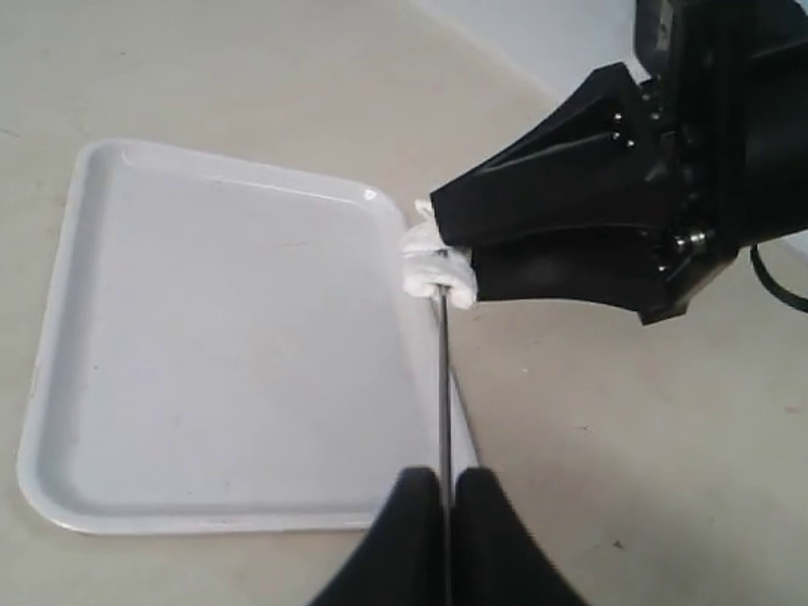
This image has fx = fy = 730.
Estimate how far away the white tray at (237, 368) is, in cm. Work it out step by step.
True span ~ 18.7 cm
Edges: (43, 323), (435, 398)
Span in pixels = sqrt((435 - 43)**2 + (398 - 323)**2) = 399 px
Distance from the camera = focal length * true span / span in pixels = 730 * 18.7 / 399 = 34.2 cm
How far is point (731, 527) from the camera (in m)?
0.408
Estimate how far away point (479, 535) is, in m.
0.092
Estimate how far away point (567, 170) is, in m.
0.217
